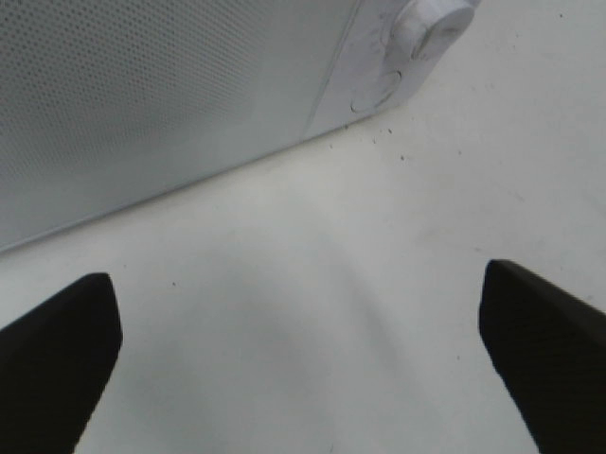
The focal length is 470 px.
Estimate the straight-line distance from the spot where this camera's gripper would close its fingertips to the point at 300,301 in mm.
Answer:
150

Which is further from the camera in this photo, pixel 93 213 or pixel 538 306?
pixel 93 213

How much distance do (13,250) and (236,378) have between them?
0.14 meters

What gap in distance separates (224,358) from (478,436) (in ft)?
0.48

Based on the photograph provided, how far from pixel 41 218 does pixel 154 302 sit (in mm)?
70

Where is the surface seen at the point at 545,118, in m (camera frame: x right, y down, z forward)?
(0.196, -0.070, 0.378)

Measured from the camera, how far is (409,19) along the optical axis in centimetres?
22.3

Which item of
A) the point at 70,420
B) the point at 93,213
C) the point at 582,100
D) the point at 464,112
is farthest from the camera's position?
the point at 582,100

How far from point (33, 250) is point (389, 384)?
205 mm

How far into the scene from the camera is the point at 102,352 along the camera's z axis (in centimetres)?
11.2

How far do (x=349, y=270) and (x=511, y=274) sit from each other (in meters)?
0.18

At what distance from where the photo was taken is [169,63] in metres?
0.18

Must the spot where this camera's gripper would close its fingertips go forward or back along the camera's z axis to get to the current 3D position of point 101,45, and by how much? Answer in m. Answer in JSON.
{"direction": "forward", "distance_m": 0.035}

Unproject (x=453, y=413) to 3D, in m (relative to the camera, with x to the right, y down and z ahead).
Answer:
(0.084, 0.115, 0.261)

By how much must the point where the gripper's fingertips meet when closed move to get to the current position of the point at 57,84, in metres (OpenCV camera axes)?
(-0.083, -0.073, 0.039)

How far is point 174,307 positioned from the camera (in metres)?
0.25

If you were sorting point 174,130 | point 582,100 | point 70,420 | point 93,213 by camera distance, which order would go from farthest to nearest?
point 582,100
point 93,213
point 174,130
point 70,420

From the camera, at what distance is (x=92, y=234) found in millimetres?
261

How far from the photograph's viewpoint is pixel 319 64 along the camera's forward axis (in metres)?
0.23

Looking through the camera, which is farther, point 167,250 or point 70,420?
point 167,250

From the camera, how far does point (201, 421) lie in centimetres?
23.2

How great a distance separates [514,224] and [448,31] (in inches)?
6.06

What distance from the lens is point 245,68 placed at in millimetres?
204

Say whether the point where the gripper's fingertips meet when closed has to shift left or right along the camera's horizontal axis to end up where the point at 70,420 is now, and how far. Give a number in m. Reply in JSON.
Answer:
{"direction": "left", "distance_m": 0.048}

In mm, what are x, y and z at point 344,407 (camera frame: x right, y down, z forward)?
(23, 107, 250)

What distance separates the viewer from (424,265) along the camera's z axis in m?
0.30

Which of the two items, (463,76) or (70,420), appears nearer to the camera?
(70,420)
